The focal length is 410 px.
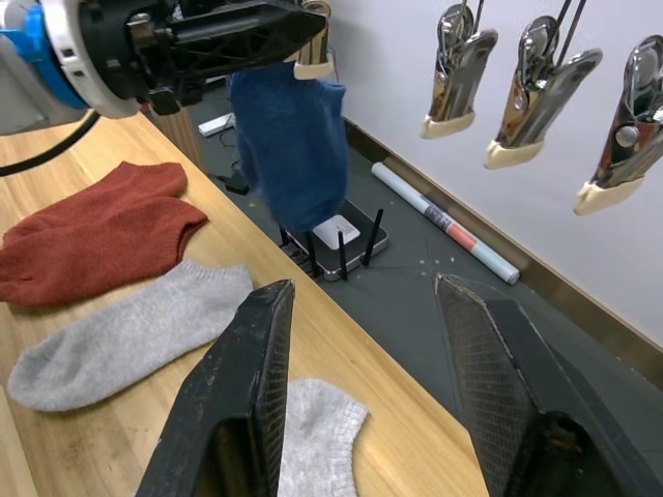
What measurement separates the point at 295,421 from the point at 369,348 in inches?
3.19

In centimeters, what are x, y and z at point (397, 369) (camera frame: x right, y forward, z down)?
(5.0, 31.2, 9.6)

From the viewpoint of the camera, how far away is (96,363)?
0.317m

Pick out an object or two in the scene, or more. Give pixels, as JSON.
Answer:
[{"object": "router", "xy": [337, 234]}, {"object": "blue sock", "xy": [291, 135]}]

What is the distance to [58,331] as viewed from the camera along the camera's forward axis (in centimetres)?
33.0

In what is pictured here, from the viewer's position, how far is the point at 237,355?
0.068 metres

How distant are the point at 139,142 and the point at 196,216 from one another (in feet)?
0.571

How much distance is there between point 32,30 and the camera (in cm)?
18.4

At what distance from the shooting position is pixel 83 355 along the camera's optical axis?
0.321 metres

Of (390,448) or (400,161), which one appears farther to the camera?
(400,161)

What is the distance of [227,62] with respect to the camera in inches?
7.57

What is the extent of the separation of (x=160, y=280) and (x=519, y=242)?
3.115ft

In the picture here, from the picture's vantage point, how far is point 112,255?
38.3cm

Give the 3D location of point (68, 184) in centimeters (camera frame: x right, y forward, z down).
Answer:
(-30.3, 46.0, -6.8)

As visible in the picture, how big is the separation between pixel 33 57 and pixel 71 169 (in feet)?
1.103

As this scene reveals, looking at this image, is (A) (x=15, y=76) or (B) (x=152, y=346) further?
(B) (x=152, y=346)

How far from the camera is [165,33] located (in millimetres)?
181

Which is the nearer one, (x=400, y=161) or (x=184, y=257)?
(x=184, y=257)
